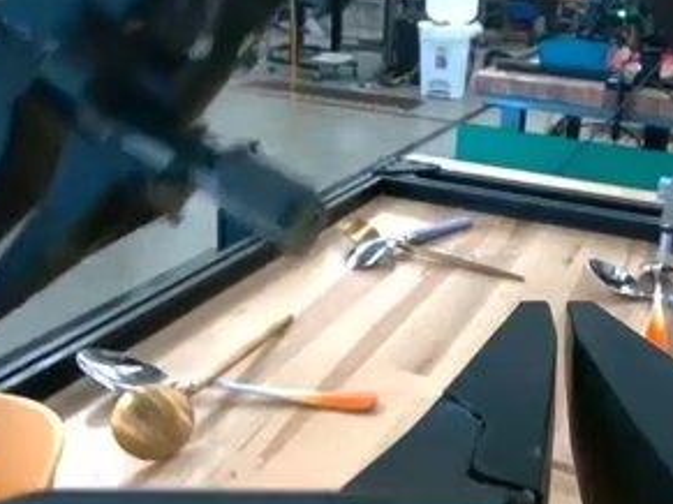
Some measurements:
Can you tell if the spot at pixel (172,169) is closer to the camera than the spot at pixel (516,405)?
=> no
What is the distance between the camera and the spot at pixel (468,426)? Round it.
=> roughly 7 cm
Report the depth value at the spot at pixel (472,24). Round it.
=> roughly 492 cm
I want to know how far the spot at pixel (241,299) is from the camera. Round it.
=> roughly 59 cm
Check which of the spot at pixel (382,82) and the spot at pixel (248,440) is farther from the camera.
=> the spot at pixel (382,82)
